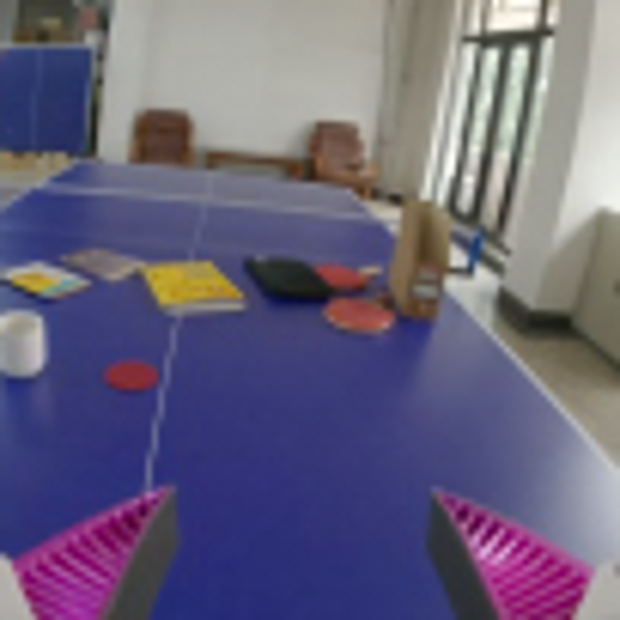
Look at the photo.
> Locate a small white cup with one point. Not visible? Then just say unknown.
(21,343)
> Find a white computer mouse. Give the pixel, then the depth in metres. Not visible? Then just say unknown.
unknown
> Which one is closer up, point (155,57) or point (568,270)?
point (568,270)
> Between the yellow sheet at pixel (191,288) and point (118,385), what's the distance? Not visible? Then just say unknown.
approx. 0.44 meters
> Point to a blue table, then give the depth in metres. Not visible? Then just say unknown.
(264,471), 0.70 meters
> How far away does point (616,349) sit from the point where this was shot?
approx. 3.07 meters
